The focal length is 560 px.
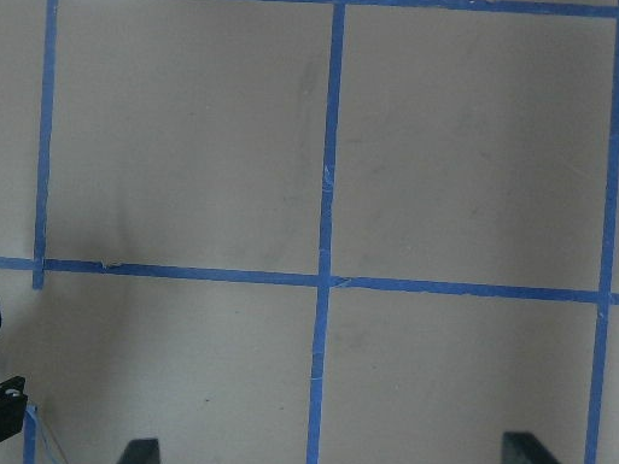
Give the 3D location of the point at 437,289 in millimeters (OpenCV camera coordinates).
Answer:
(109, 50, 484)

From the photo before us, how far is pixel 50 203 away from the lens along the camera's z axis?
47.6cm

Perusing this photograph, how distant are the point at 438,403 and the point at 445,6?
0.337 meters

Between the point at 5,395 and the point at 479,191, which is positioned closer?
the point at 5,395

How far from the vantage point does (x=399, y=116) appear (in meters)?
0.482

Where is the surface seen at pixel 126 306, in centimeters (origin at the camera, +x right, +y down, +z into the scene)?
(-15.9, 6.5, 47.8)

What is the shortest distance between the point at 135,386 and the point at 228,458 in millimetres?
102

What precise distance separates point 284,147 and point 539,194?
220 mm

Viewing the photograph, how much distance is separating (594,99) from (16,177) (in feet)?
1.629

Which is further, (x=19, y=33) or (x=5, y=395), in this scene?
(x=19, y=33)

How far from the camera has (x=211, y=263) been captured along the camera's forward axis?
1.572 feet

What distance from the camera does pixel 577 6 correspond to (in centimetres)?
48.4

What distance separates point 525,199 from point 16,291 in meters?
0.444

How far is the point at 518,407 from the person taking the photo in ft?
1.595

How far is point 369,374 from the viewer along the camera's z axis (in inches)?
19.01

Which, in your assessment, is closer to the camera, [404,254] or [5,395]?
[5,395]

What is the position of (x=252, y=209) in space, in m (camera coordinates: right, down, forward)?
(-0.049, -0.020, 0.480)

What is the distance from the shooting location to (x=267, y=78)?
479 mm

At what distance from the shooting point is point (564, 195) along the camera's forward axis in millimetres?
485

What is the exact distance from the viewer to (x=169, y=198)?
1.568ft

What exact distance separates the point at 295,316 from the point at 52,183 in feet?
0.781
